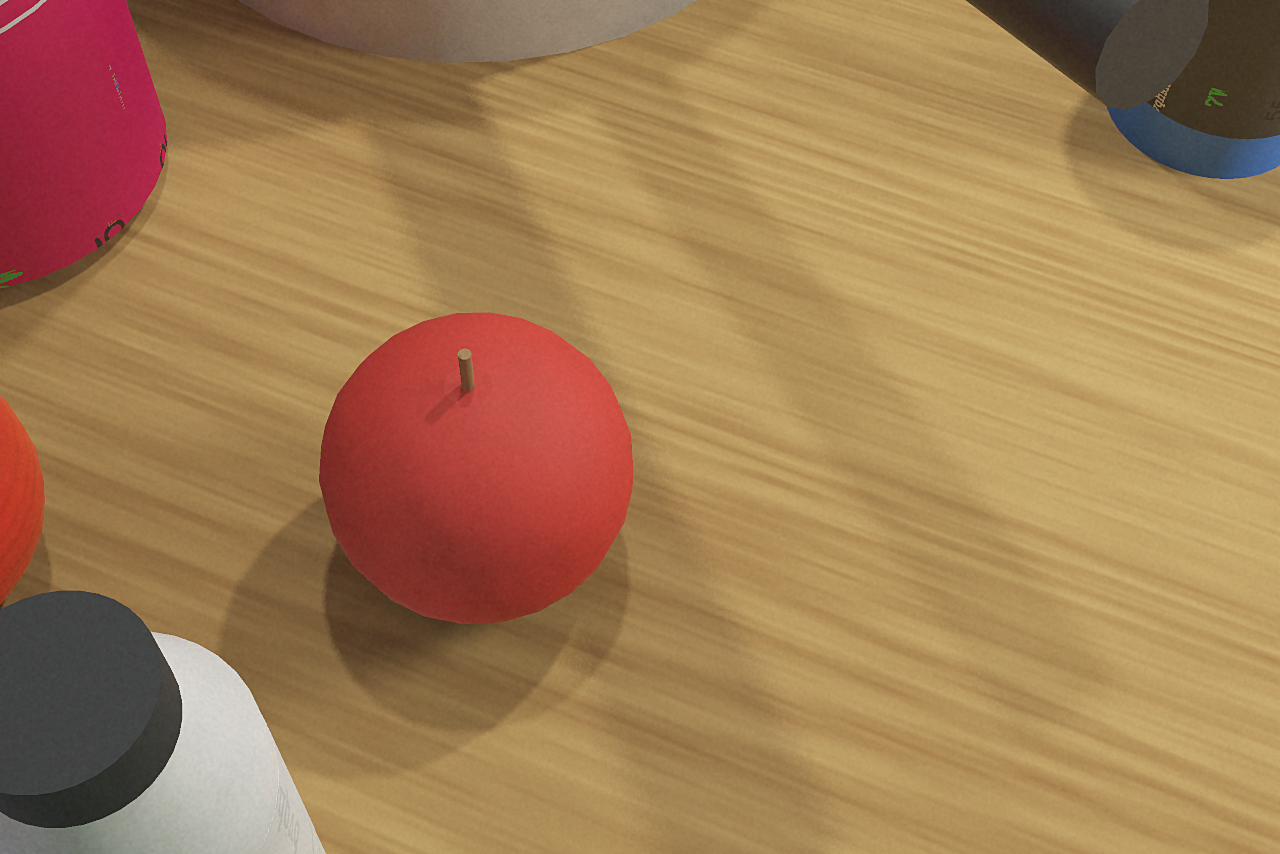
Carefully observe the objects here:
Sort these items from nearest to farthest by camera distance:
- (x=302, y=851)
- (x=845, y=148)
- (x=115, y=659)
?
(x=115, y=659), (x=302, y=851), (x=845, y=148)

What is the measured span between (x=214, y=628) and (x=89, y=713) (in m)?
0.120

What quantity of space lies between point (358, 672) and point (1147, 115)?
246 millimetres

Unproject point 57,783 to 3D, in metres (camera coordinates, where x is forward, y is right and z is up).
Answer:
(0.201, -0.076, -0.047)

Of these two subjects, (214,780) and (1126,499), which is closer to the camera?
(214,780)

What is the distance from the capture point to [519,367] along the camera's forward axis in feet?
0.966

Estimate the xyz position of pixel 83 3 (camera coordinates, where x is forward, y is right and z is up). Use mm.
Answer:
(333, -121, 92)

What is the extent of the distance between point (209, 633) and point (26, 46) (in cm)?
13.0

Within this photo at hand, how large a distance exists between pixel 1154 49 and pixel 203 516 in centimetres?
21.9

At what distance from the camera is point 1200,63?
1.239 ft

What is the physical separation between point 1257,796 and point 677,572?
5.01 inches

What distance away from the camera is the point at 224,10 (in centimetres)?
43.0

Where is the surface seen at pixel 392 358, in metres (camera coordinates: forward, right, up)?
(0.299, -0.048, 0.013)

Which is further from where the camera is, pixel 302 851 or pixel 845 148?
pixel 845 148

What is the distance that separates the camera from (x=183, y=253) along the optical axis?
0.381 meters

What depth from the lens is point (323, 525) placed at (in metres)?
0.340

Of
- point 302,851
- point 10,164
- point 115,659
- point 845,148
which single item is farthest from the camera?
point 845,148

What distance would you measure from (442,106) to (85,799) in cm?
24.8

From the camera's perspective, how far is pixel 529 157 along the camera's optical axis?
402mm

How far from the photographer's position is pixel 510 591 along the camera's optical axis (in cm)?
29.5

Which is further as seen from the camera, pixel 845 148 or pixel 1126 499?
pixel 845 148

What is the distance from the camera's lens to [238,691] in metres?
0.239

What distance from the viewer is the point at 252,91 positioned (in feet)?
1.354
